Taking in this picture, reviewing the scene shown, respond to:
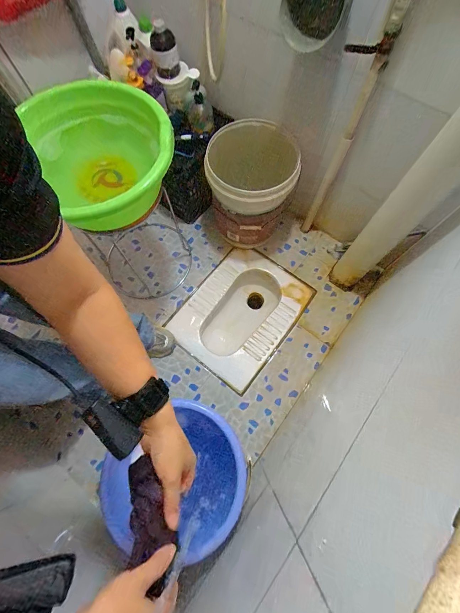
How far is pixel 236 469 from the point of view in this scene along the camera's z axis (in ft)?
2.065

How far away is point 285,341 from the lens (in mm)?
1076

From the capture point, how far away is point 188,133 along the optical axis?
1.075 meters

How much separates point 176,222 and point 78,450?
971 mm

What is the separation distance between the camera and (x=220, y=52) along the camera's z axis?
2.735 feet

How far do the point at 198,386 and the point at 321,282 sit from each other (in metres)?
0.655

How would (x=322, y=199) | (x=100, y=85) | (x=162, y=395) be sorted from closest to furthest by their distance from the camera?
(x=162, y=395)
(x=100, y=85)
(x=322, y=199)

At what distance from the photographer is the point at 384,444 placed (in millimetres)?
954

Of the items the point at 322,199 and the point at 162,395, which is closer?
the point at 162,395

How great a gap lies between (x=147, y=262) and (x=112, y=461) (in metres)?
0.783

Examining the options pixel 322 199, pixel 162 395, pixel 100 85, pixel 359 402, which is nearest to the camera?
pixel 162 395

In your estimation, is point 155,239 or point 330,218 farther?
point 155,239

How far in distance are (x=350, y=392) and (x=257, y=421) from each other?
34.4 cm

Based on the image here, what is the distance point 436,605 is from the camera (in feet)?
0.494

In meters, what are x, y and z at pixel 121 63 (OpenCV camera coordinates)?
(-0.383, -0.861, 0.976)

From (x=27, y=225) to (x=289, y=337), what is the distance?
0.949 metres

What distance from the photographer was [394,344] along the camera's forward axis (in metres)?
1.006

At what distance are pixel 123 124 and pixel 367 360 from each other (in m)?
1.076

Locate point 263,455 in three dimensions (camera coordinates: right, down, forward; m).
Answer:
(0.115, 0.502, 0.932)

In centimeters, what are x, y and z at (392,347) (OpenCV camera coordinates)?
(59.2, 15.1, 100.5)

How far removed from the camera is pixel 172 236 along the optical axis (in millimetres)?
1239

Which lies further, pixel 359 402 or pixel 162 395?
pixel 359 402

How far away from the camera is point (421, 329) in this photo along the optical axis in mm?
968
